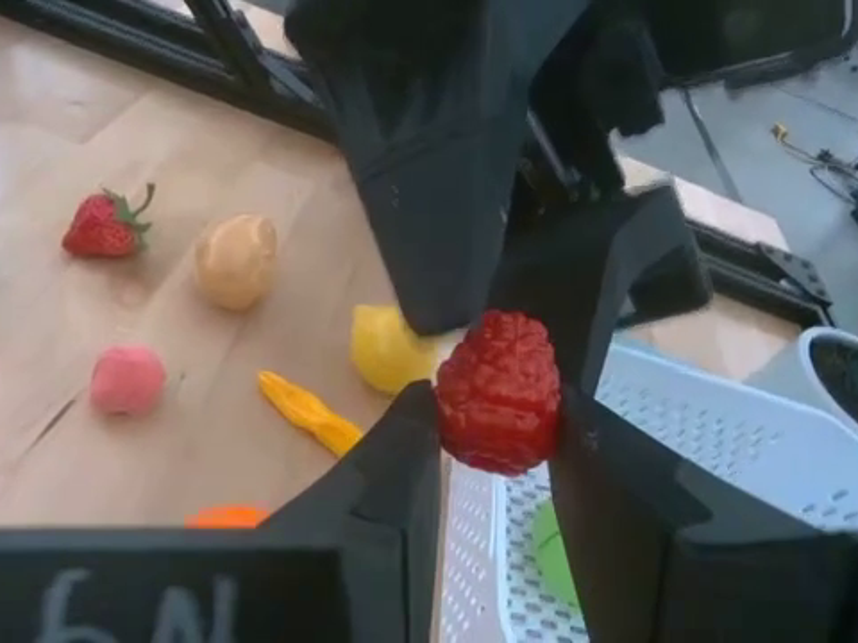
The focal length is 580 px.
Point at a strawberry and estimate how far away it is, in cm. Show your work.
Location: (108, 231)
Edge pixels: (109, 192), (109, 256)
Apparent span = 256 - 192 = 64 px
True span ~ 3.4 cm
Depth = focal length * true span / apparent span = 580 * 3.4 / 64 = 30.8 cm
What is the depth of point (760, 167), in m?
3.007
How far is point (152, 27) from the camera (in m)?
0.457
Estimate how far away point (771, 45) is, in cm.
14.3
